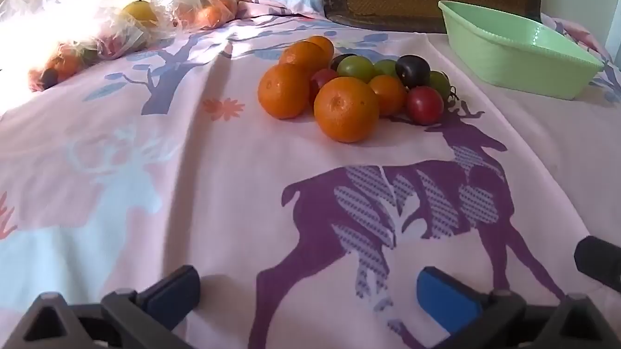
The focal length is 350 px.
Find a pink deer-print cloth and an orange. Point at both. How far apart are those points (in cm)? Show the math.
Pink deer-print cloth: at (153, 163), depth ≈ 20.4 cm
Orange: at (346, 108), depth ≈ 20.4 cm
Offset in the image plane ≈ 12.6 cm
Depth offset = 20.4 − 20.4 = 0.0 cm
Distance = √(offset in the image plane² + depth offset²) = √(12.6² + 0.0²) = 12.6 cm
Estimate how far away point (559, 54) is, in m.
0.250
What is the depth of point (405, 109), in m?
0.240
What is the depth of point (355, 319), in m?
0.140
